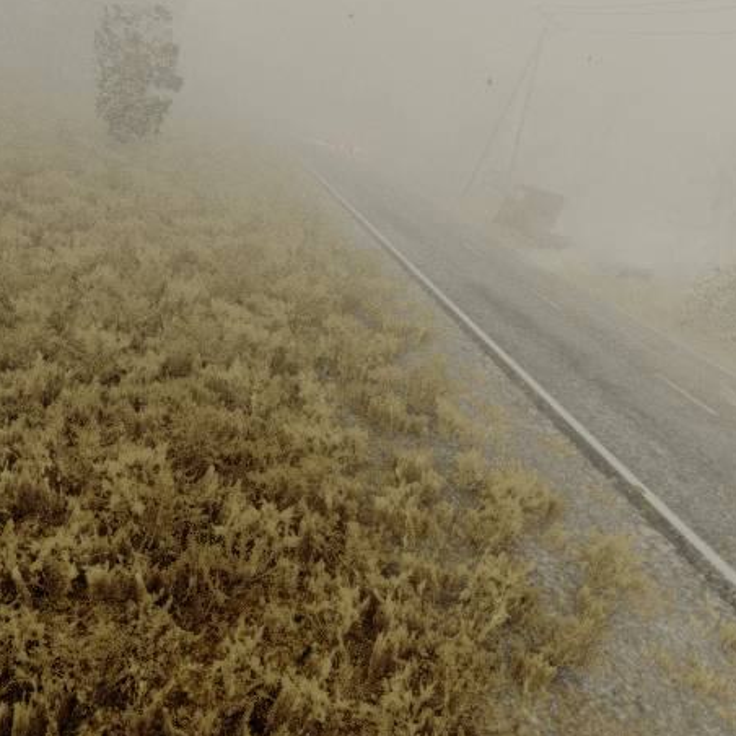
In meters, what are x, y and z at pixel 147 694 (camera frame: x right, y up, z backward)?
(-1.35, -1.99, -3.20)

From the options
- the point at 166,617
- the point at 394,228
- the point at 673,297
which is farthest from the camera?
the point at 673,297

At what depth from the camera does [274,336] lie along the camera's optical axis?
768 centimetres

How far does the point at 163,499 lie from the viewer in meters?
4.27

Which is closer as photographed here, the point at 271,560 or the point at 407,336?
the point at 271,560

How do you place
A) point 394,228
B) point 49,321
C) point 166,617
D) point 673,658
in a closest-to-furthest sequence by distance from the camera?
1. point 166,617
2. point 673,658
3. point 49,321
4. point 394,228

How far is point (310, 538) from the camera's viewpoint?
4.78 metres

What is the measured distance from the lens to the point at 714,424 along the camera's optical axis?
9.33 metres

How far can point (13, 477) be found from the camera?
167 inches

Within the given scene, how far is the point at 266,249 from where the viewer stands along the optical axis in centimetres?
1121

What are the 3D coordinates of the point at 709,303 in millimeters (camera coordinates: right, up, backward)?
(10590, 2034, -16475)

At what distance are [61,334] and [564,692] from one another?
6.71 meters

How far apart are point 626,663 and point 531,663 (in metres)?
1.10

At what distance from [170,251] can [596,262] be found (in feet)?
64.5

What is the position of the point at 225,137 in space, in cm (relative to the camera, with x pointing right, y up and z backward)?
(-859, 1384, -3058)

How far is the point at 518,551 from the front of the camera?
5354 mm

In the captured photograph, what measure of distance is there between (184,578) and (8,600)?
1131 mm

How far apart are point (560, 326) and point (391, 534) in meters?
8.91

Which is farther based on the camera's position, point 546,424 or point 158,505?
point 546,424
